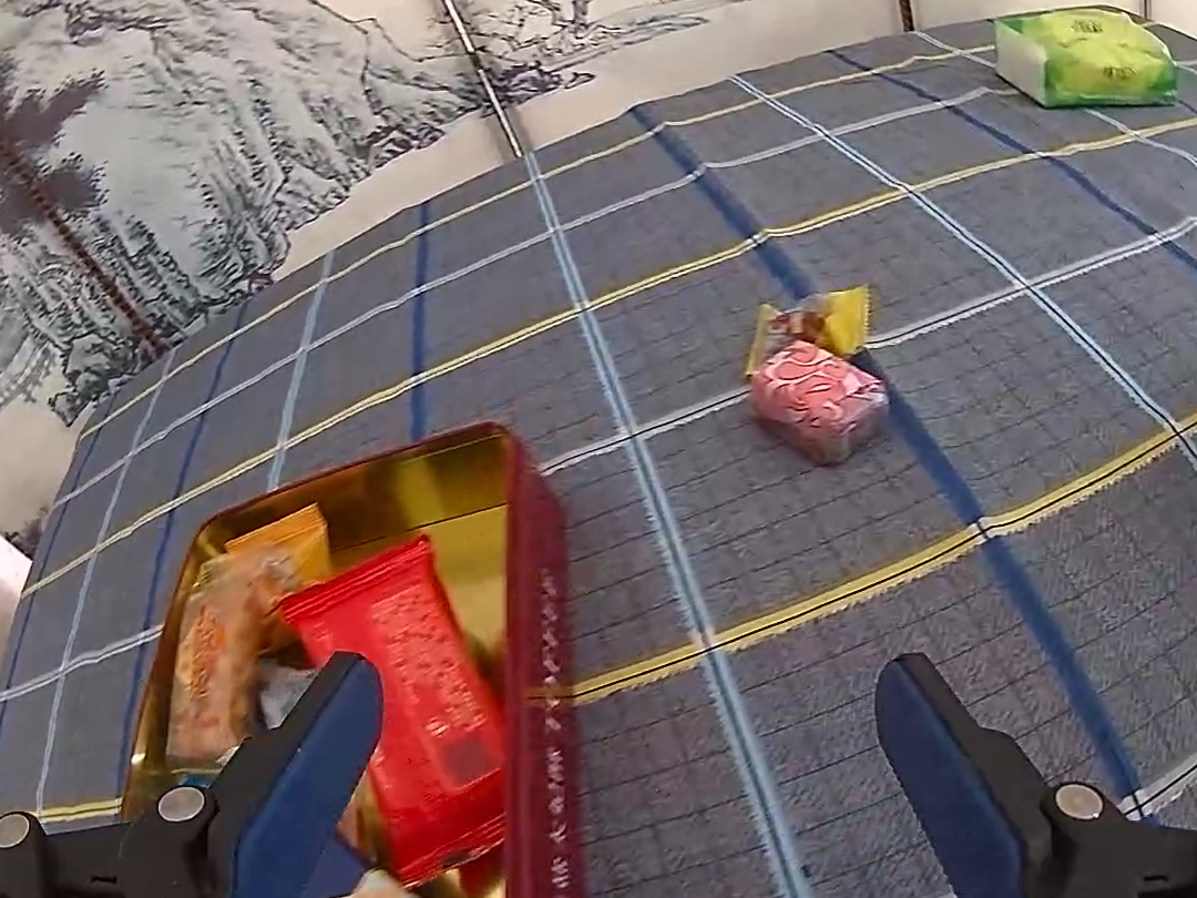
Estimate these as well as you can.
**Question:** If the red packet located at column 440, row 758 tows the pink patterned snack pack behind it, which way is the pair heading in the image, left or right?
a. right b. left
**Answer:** b

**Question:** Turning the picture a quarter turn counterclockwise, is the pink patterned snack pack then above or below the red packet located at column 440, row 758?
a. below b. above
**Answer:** b

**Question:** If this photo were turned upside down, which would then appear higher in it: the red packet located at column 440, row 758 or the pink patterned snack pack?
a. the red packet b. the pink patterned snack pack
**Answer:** a

